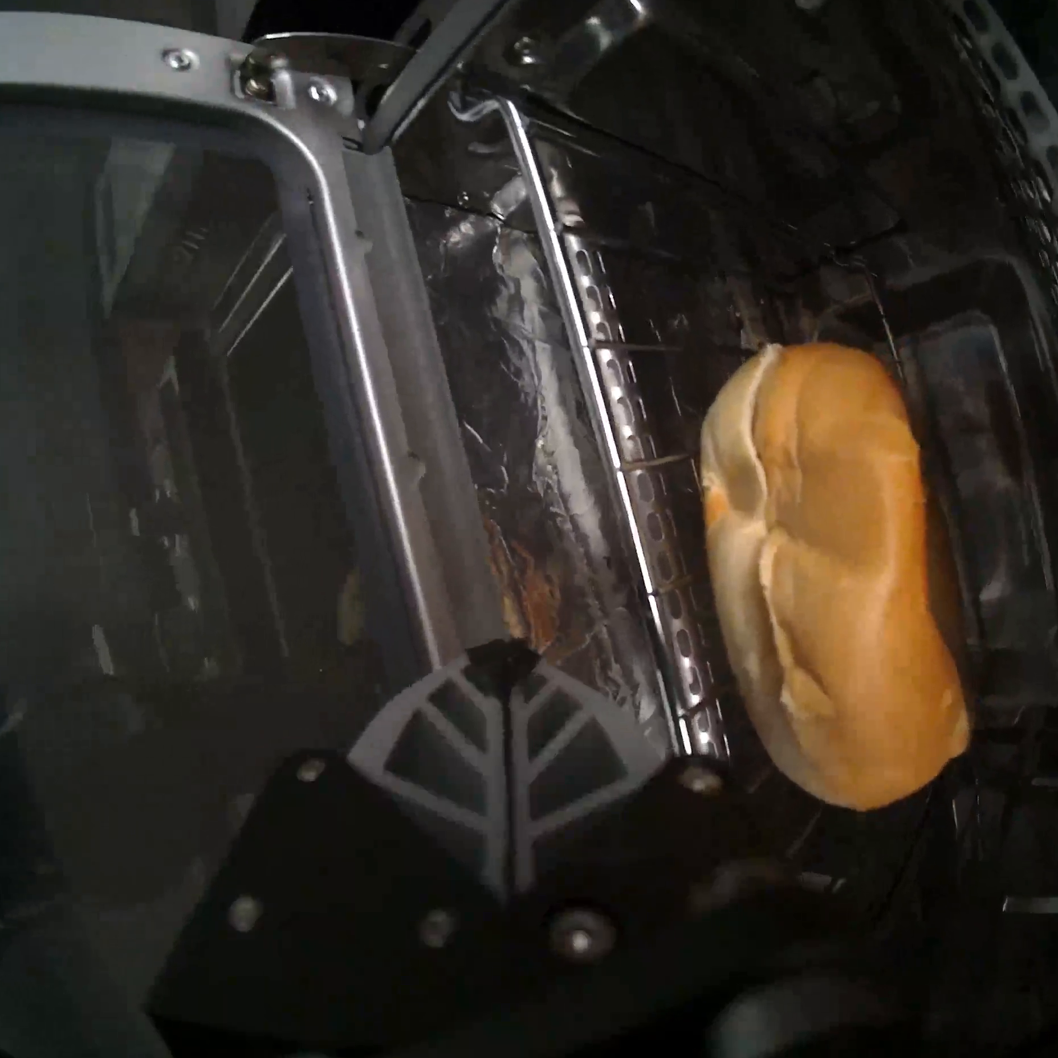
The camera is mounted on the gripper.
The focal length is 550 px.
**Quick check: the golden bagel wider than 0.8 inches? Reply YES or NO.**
YES

